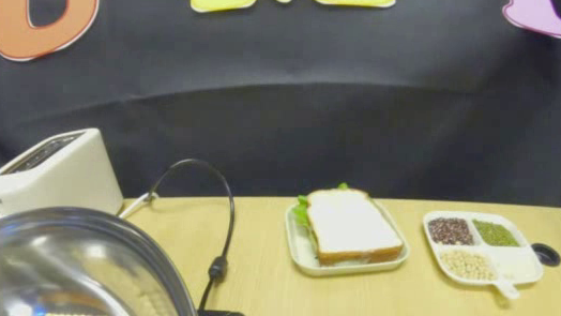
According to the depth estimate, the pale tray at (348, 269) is 37.6 cm from the camera.
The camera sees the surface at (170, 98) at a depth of 63.3 cm.
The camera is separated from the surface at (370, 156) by 66.4 cm.
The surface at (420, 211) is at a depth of 51.1 cm.
